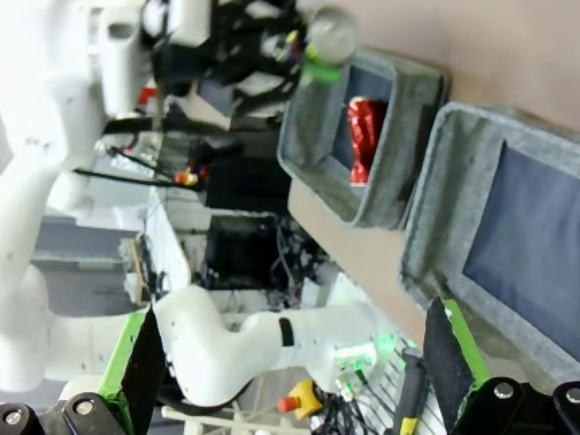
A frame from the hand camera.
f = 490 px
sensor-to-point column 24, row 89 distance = 0.389 m
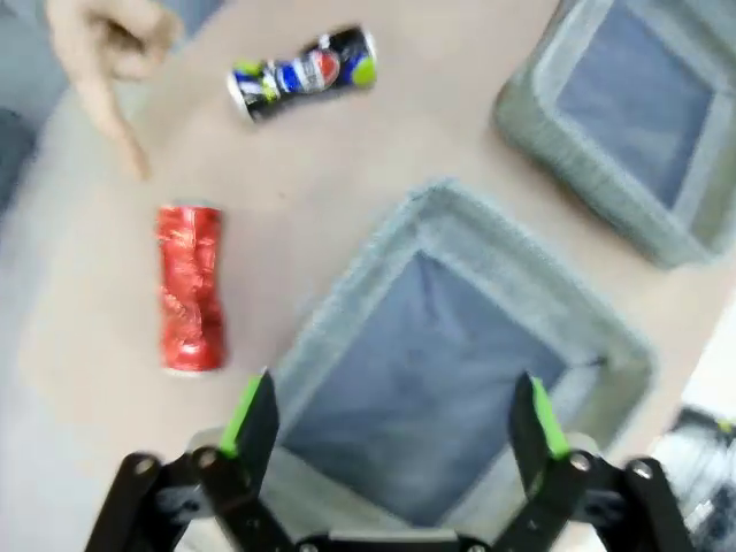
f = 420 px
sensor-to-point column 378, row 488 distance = 0.331 m
